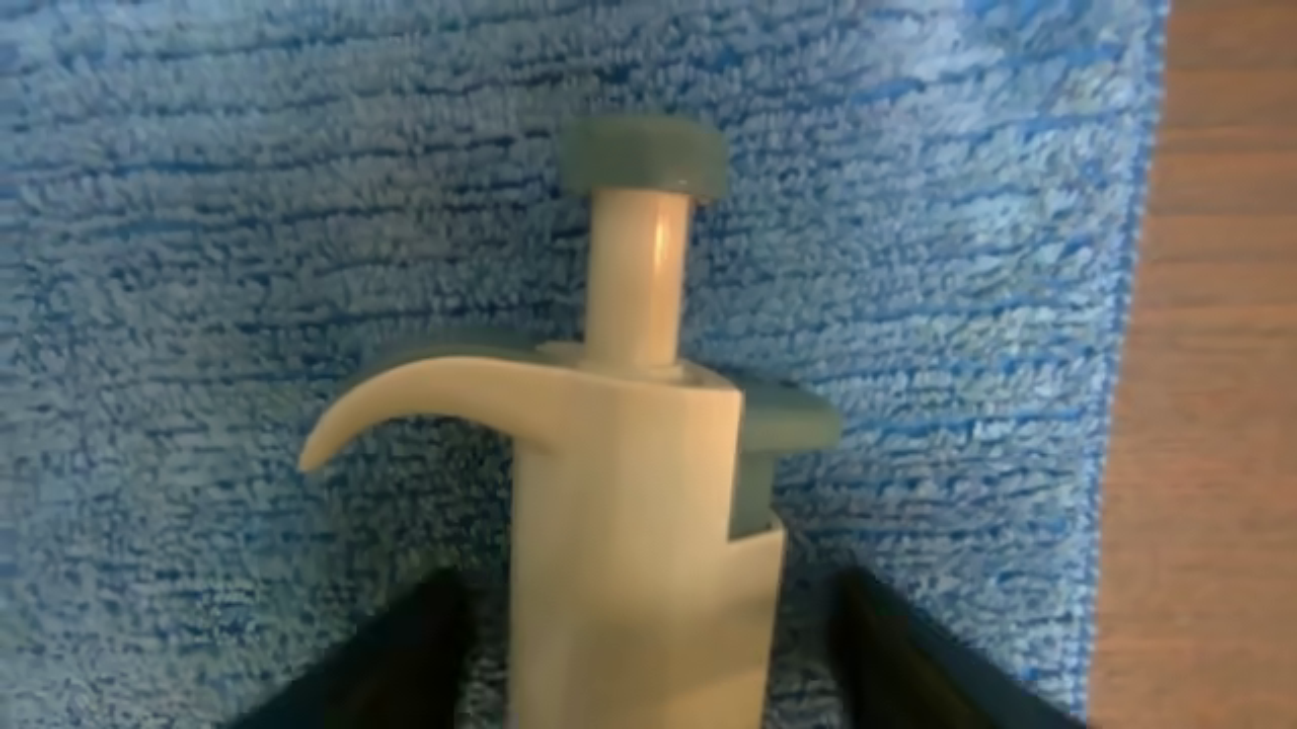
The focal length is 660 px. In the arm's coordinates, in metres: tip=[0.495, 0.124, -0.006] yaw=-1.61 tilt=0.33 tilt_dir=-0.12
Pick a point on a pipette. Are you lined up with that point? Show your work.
Pipette: pixel (639, 547)
Where the gripper would land: (636, 610)
Gap right in the picture: about 0.001 m
Gap up in the picture: about 0.021 m
Picture right, in the arm's axes = (cos(yaw), sin(yaw)) = (cos(-1.61), sin(-1.61)) = (-0.039, -0.999)
Picture up, in the arm's axes = (-sin(yaw), cos(yaw)) = (0.999, -0.039)
Move = gap right * picture right + gap up * picture up = 0.001 * (-0.039, -0.999) + 0.021 * (0.999, -0.039) = (0.021, -0.002) m
Goal = tip + move = (0.495, 0.124) + (0.021, -0.002) = (0.516, 0.122) m
Length of the move = sqrt(0.021^2 + (-0.002)^2) = 0.021 m
Lined up (within 0.02 m)? 0.021 >= 0.02, so no
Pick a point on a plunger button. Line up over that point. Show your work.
Plunger button: pixel (643, 156)
Where the gripper would land: (636, 610)
Gap right in the picture: about 0.002 m
Gap up in the picture: about 0.060 m
Picture right, in the arm's axes = (cos(yaw), sin(yaw)) = (cos(-1.61), sin(-1.61)) = (-0.039, -0.999)
Picture up, in the arm's axes = (-sin(yaw), cos(yaw)) = (0.999, -0.039)
Move = gap right * picture right + gap up * picture up = 0.002 * (-0.039, -0.999) + 0.060 * (0.999, -0.039) = (0.060, -0.004) m
Goal = tip + move = (0.495, 0.124) + (0.060, -0.004) = (0.555, 0.120) m
Length of the move = sqrt(0.060^2 + (-0.004)^2) = 0.060 m
Lined up to begin with (within 0.02 m)? 0.060 >= 0.02, so no
